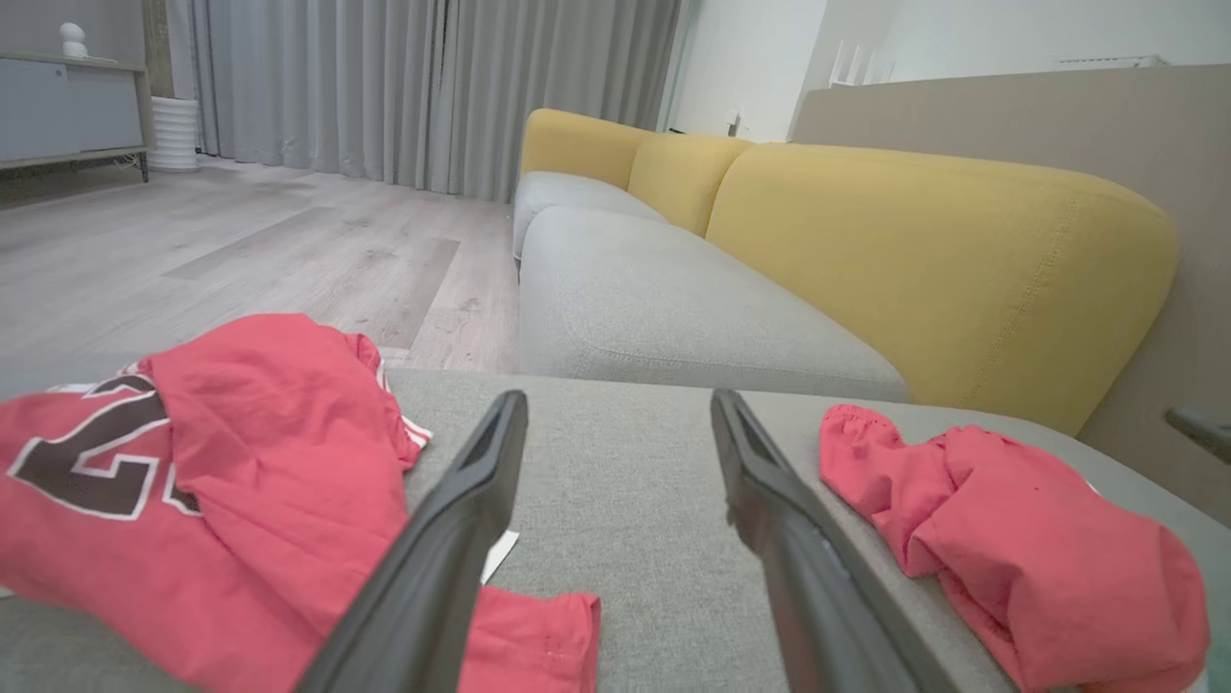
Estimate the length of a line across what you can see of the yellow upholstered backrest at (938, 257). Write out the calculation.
Physical size ≈ 40.8 cm
Opposite edges: (911, 392), (959, 159)
Size in the image = sqrt((959 - 911)^2 + (392 - 159)^2) = 238 px
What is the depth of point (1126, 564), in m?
0.203
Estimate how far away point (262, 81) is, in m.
2.778
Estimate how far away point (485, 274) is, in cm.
178.6
